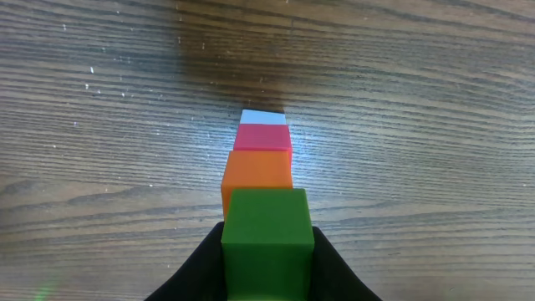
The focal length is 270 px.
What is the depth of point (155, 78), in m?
0.159
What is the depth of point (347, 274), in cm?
6.4
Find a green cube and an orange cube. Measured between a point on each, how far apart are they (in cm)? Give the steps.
Green cube: pixel (268, 237), depth ≈ 7.6 cm
Orange cube: pixel (257, 170), depth ≈ 10.3 cm
Offset in the image plane ≈ 1.7 cm
Depth offset = 10.3 - 7.6 = 2.7 cm
Straight-line distance = √(offset in the image plane² + depth offset²) = √(1.7² + 2.7²) = 3.2 cm
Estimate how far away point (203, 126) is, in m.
0.173
